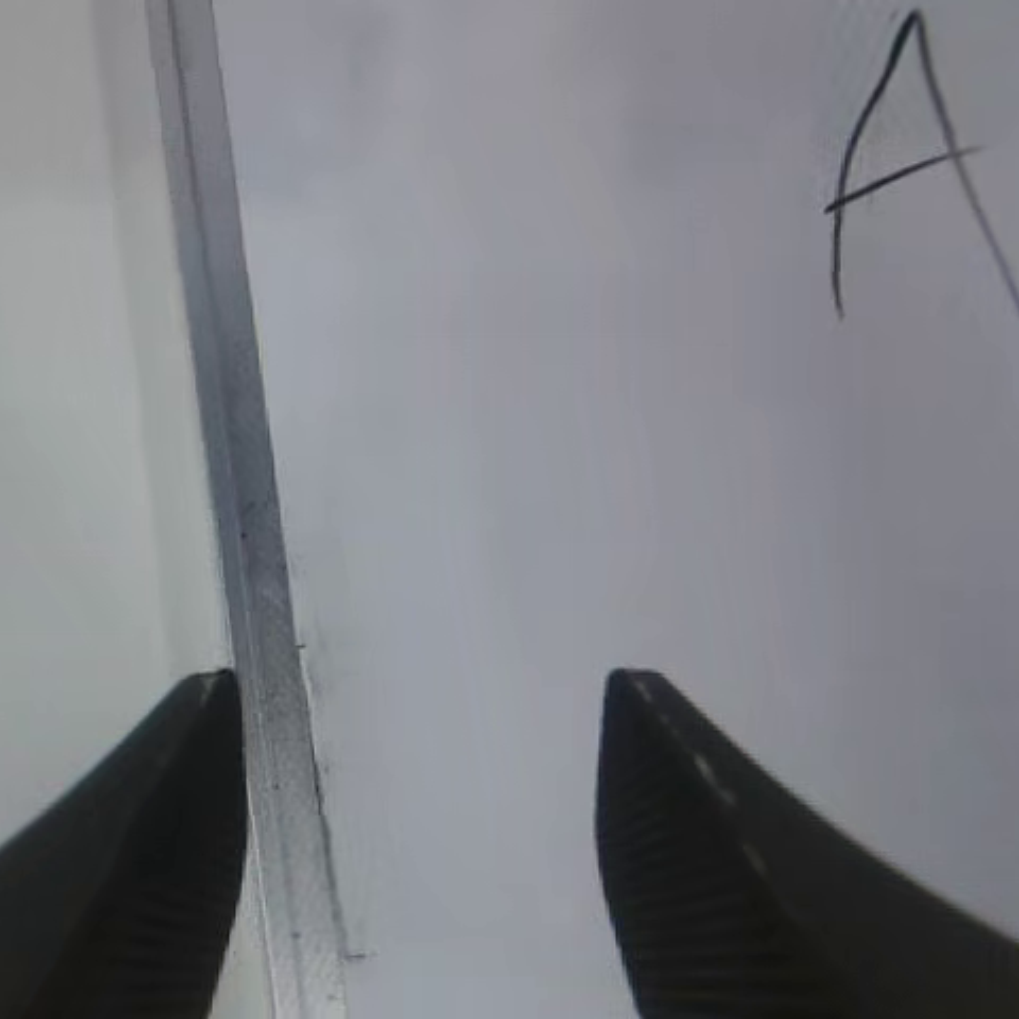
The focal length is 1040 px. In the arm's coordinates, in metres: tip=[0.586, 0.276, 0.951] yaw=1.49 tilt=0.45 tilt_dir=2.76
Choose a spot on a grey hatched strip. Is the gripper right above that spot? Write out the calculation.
Grey hatched strip: pixel (291, 860)
Where the gripper would land: (332, 633)
Offset right in the picture ≈ -0.009 m
Offset up in the picture ≈ -0.055 m
Picture right, in the arm's axes = (cos(yaw), sin(yaw)) = (cos(1.49), sin(1.49)) = (0.081, 0.997)
Picture up, in the arm's axes = (-sin(yaw), cos(yaw)) = (-0.997, 0.081)
Move = offset right × picture right + offset up × picture up = -0.009 × (0.081, 0.997) + (-0.055) × (-0.997, 0.081) = (0.054, -0.013) m
New position = tip + move = (0.586, 0.276) + (0.054, -0.013) = (0.640, 0.263) m
Distance to move = √(0.054² + (-0.013)²) = 0.056 m
Lined up (within 0.02 m)? 0.056 ≥ 0.02, so no
